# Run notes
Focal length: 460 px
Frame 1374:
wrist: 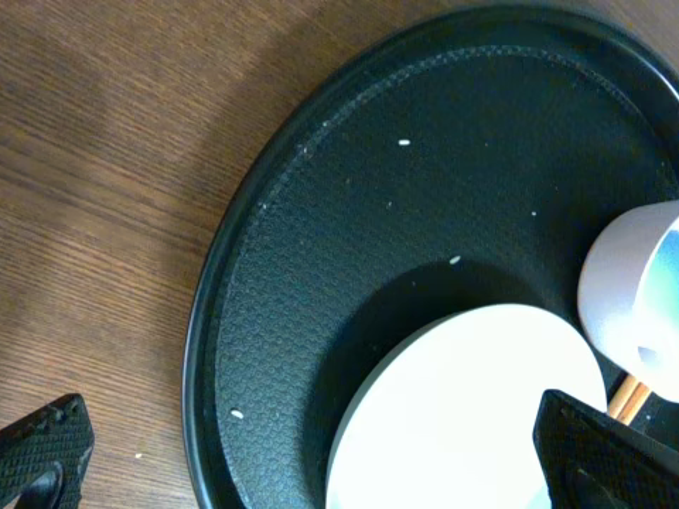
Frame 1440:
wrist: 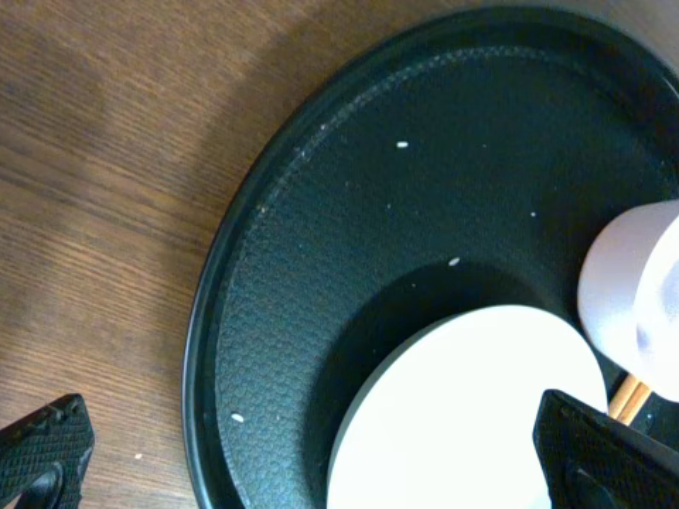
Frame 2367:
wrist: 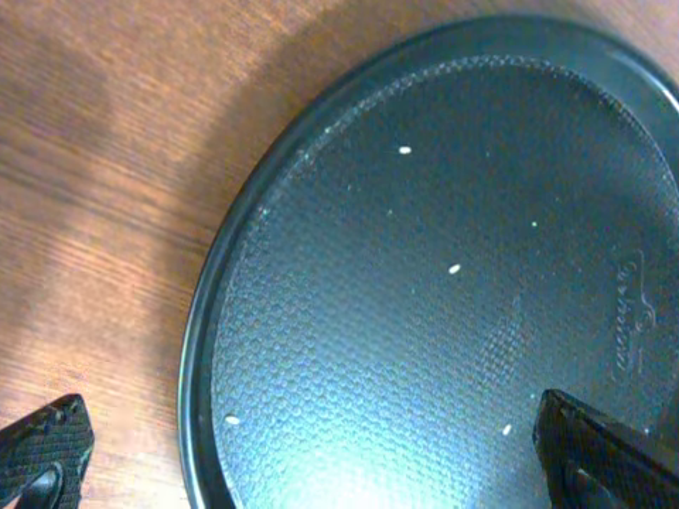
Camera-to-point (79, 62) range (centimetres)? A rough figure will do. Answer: Maybe 17 cm.
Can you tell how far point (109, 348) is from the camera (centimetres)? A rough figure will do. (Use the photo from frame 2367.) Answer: About 19 cm.
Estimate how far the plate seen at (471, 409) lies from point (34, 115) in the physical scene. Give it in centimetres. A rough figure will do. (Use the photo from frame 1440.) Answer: It comes to 26 cm.
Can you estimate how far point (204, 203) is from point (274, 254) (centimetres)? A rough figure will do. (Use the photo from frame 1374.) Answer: 4 cm or so.
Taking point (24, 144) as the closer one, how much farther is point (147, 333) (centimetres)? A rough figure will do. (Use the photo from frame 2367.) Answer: 3 cm, approximately.
